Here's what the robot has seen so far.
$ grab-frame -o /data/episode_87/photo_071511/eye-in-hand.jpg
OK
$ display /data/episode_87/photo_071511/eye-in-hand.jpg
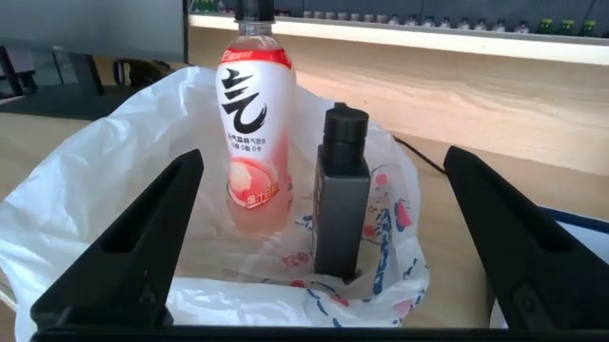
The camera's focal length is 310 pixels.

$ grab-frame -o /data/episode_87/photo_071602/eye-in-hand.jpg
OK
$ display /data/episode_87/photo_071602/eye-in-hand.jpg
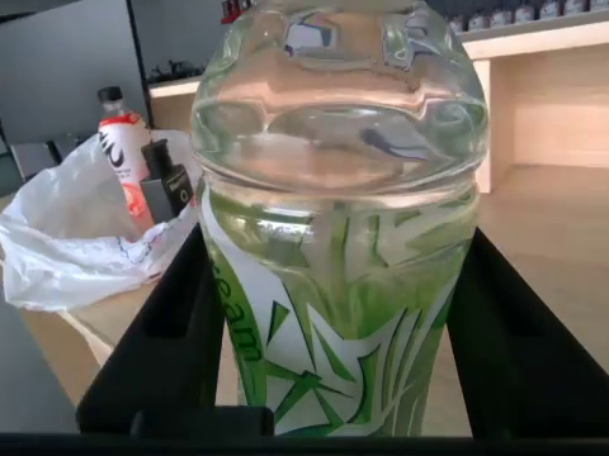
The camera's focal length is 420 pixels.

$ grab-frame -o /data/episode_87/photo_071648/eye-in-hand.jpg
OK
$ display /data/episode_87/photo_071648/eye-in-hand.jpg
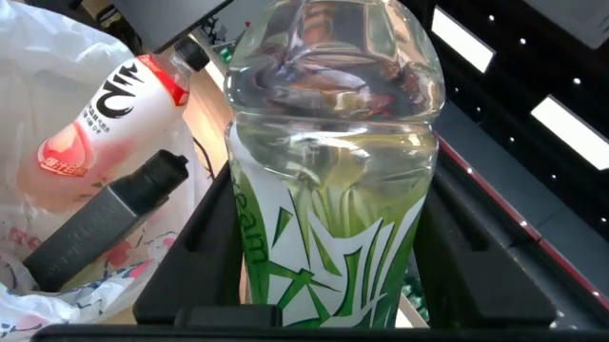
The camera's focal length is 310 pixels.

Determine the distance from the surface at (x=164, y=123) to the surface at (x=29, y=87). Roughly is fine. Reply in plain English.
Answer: Around 11 cm, point to point.
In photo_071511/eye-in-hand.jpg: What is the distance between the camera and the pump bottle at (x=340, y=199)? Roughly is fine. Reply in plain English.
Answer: Roughly 23 cm.
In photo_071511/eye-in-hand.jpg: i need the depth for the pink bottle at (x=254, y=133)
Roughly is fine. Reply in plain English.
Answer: 26 cm or so.
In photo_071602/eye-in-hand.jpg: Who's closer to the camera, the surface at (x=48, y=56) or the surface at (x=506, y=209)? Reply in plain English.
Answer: I'd say the surface at (x=506, y=209).
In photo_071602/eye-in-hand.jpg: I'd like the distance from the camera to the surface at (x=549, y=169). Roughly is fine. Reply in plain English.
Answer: Maybe 50 cm.
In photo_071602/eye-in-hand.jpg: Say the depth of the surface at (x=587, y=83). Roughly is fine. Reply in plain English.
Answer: It's about 45 cm away.
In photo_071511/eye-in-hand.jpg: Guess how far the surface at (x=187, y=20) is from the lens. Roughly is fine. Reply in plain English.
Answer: That's 53 cm.
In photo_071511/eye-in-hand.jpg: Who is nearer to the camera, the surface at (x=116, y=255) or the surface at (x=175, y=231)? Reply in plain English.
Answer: The surface at (x=116, y=255) is closer.
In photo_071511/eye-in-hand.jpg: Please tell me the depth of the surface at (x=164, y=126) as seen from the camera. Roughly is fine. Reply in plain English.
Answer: 22 cm.
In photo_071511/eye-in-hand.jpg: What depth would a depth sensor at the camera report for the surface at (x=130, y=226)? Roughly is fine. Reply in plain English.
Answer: The depth is 8 cm.
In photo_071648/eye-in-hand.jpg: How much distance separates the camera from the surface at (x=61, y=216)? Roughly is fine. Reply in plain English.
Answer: I'd say 29 cm.
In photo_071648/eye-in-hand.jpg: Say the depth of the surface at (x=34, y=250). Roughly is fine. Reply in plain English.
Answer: Estimated at 25 cm.
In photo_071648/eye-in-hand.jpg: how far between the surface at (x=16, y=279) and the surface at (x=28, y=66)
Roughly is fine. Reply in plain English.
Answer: My estimate is 16 cm.
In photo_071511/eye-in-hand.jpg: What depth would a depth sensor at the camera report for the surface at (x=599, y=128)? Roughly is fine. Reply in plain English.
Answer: It's about 43 cm away.
